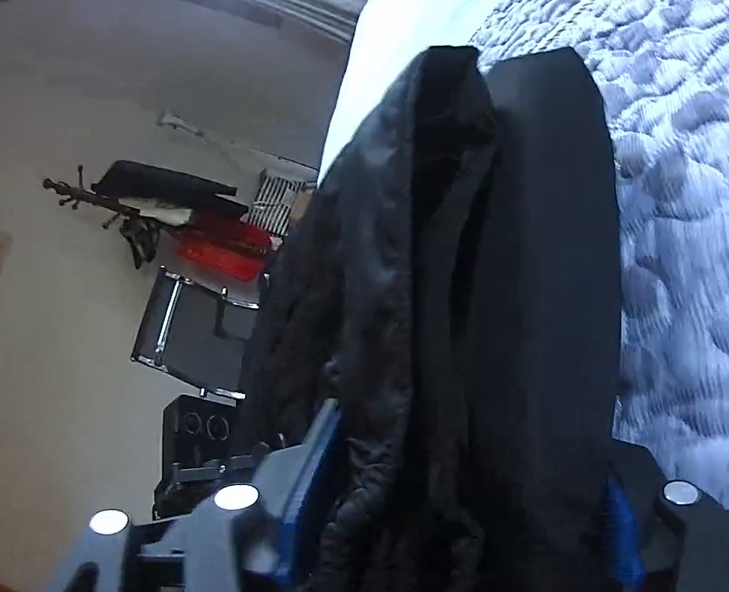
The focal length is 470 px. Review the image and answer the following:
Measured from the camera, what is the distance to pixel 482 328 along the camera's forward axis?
0.328 feet

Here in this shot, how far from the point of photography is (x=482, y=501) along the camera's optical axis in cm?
9.2

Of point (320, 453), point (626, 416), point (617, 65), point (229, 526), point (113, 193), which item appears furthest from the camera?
point (113, 193)

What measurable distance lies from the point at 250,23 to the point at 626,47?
227.9 centimetres

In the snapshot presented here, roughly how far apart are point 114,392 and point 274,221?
4.099ft

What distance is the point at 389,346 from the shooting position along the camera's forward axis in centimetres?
10.0

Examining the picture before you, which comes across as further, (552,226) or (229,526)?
(552,226)

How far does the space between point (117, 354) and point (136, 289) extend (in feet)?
1.131

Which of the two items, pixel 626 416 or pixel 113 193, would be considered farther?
pixel 113 193

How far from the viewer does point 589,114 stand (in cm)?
10.3

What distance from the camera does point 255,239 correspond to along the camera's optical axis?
2.287 m

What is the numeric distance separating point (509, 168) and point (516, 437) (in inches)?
2.43

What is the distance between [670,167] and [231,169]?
2.664 meters

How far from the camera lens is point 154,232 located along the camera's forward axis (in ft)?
7.002

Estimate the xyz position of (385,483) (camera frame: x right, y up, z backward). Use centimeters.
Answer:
(0.3, -4.0, -9.4)

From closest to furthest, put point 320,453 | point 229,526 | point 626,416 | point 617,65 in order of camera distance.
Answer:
point 229,526
point 320,453
point 626,416
point 617,65

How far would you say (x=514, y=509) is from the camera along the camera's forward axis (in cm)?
8.4

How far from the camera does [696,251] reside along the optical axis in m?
0.108

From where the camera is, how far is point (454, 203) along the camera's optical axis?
10.6 cm

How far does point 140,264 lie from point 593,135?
245.5 centimetres

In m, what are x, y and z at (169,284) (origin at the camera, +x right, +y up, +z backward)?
(-0.805, 0.044, -1.790)

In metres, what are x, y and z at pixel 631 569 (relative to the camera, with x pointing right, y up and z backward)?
(0.041, -0.045, -0.056)

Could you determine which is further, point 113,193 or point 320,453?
point 113,193
